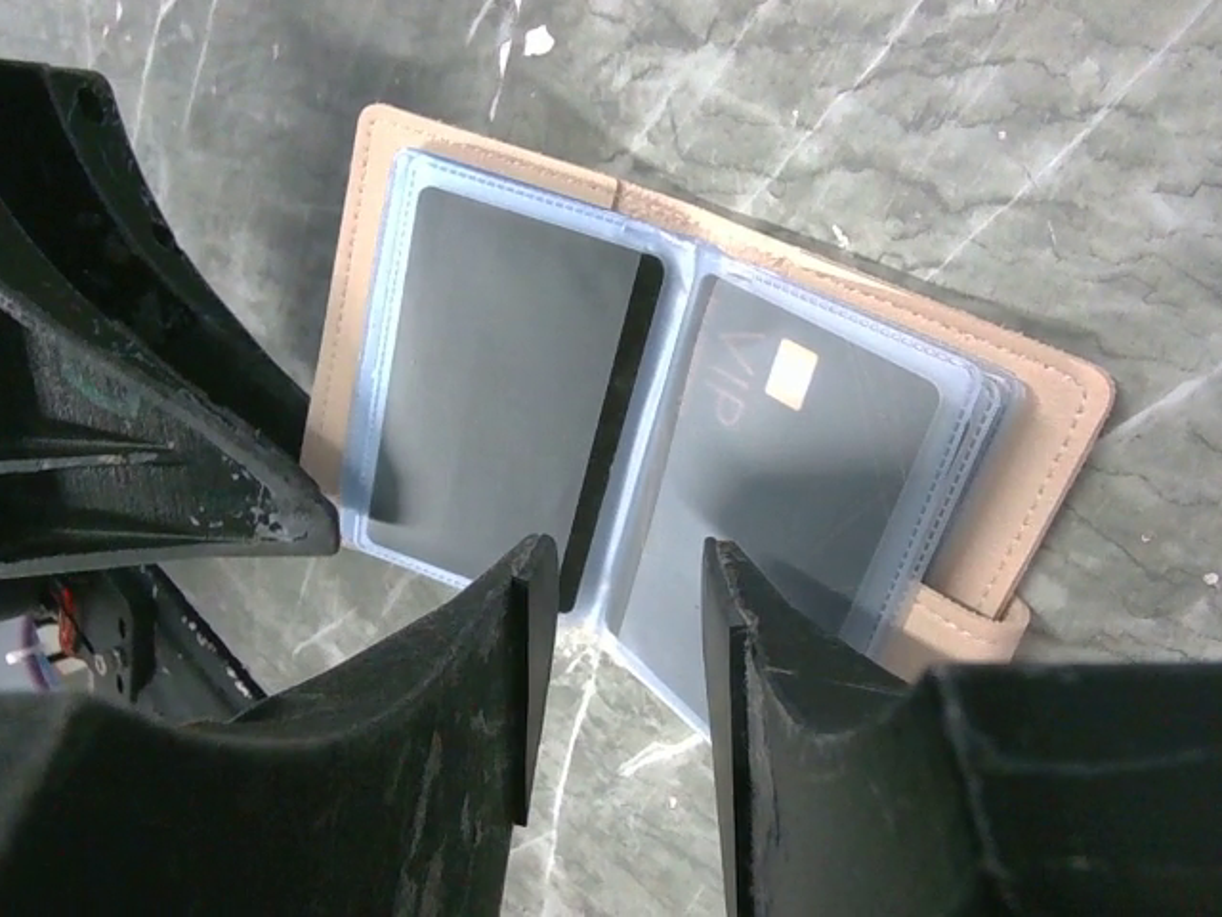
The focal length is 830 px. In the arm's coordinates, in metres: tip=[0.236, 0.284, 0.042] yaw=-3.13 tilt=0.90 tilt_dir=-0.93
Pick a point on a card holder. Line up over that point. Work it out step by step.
Card holder: pixel (957, 619)
Spot straight below the gripper: (729, 518)
Error right in the picture ≈ 0.052 m
Error up in the picture ≈ -0.008 m
Picture right, in the arm's axes = (cos(yaw), sin(yaw)) = (cos(-3.13), sin(-3.13)) = (-1.000, -0.012)
Picture up, in the arm's axes = (-sin(yaw), cos(yaw)) = (0.012, -1.000)
Move = error right * picture right + error up * picture up = 0.052 * (-1.000, -0.012) + (-0.008) * (0.012, -1.000) = (-0.052, 0.007) m
Goal = tip + move = (0.236, 0.284) + (-0.052, 0.007) = (0.184, 0.291) m
Distance to move = sqrt((-0.052)^2 + 0.007^2) = 0.052 m
Lined up to begin with (within 0.02 m)? 0.052 >= 0.02, so no
